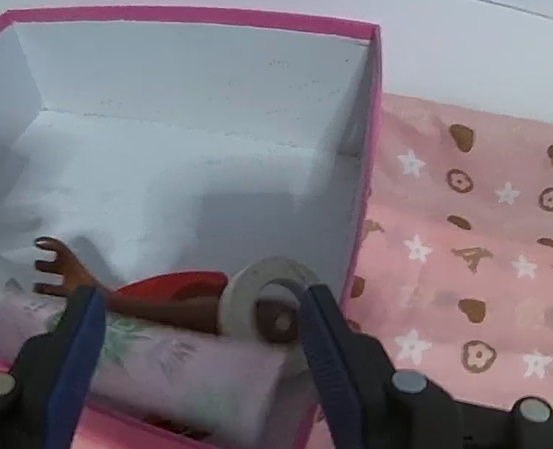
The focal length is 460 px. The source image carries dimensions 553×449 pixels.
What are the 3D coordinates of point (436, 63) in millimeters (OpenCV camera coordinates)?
(114, -107, 285)

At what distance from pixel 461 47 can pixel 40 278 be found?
31.1cm

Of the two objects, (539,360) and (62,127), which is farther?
(62,127)

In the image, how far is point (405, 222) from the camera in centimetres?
29.2

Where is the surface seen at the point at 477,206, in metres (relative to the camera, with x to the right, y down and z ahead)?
(0.147, -0.010, 0.308)

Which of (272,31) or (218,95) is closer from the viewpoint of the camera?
(272,31)

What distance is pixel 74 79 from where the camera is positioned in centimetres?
32.9

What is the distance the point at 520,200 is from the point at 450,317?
118mm

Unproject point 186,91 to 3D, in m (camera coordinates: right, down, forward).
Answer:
(-0.065, -0.097, 0.315)

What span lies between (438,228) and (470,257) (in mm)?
31

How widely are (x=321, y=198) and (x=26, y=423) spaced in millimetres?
247

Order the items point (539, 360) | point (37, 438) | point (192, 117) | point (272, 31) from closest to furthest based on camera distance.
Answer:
1. point (37, 438)
2. point (539, 360)
3. point (272, 31)
4. point (192, 117)

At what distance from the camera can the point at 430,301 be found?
254 millimetres

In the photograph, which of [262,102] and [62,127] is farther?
[62,127]

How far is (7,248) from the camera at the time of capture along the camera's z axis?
26.5 centimetres

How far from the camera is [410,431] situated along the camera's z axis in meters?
0.070

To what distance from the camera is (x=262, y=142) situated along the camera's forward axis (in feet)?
1.094

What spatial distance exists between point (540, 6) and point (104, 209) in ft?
1.064

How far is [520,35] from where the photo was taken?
0.828 feet

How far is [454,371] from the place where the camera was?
0.724ft

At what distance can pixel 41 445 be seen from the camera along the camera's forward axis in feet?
0.211

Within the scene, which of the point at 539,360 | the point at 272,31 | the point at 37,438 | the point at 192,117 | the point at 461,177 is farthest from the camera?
the point at 192,117

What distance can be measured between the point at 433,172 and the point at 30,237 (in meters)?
0.282
